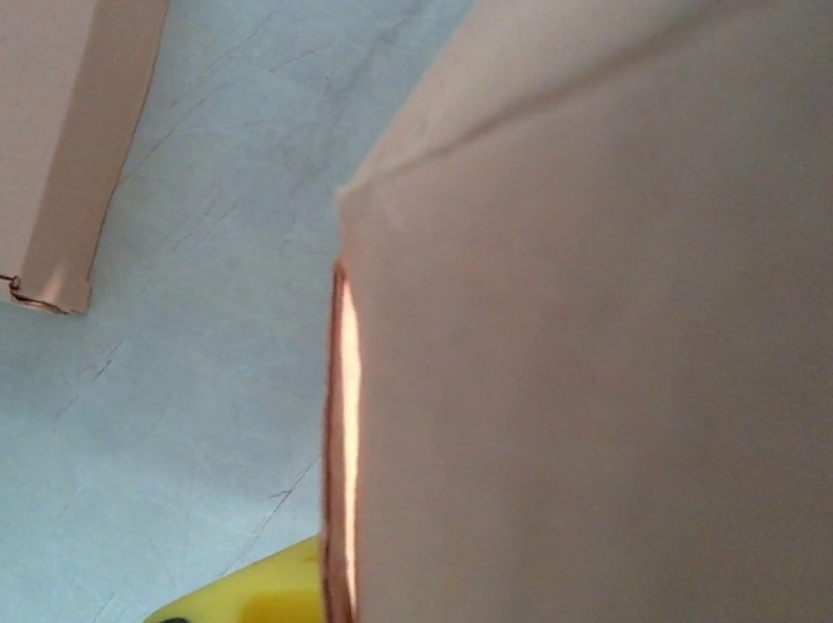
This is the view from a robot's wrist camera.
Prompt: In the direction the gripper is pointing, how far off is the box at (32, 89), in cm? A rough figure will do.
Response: approximately 11 cm

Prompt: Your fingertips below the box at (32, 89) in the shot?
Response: yes

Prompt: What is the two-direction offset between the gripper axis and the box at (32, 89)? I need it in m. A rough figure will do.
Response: left 0.10 m and up 0.07 m

